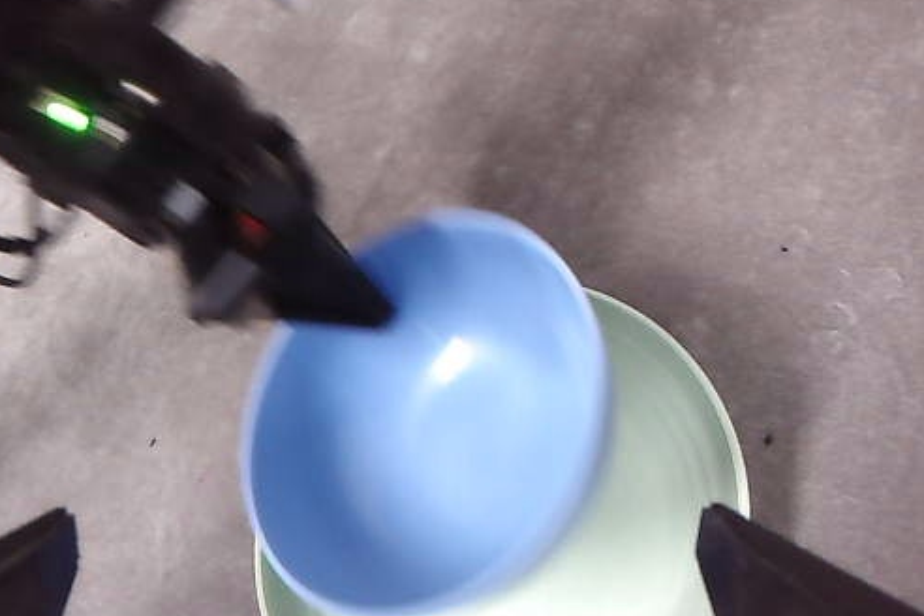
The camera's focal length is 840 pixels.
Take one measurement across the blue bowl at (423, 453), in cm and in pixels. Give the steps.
Physical size: about 14.1 cm
Edge pixels: (278, 570), (579, 284)
Size in the image = sqrt((579 - 278)^2 + (570 - 284)^2) = 415 px
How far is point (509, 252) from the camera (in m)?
0.29
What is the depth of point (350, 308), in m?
0.31
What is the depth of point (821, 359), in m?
0.32
